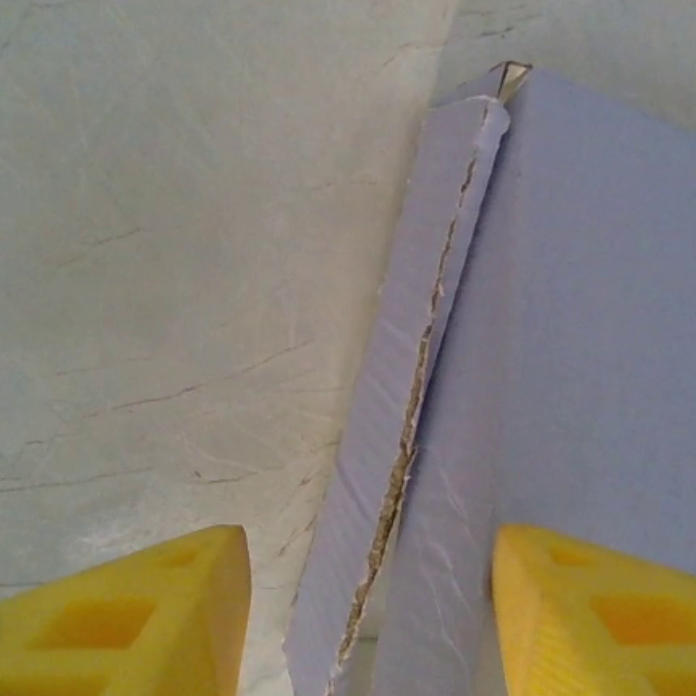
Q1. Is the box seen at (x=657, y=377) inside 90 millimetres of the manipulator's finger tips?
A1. yes

